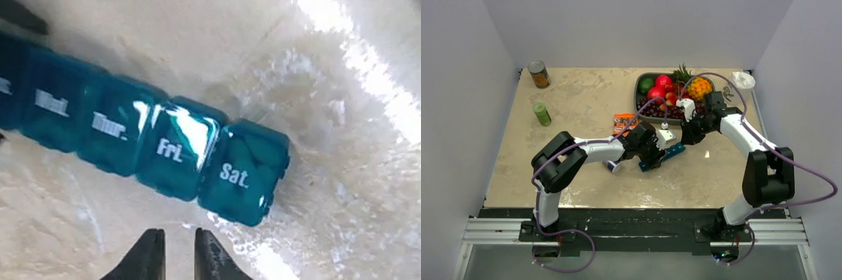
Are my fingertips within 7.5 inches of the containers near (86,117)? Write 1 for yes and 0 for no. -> 1
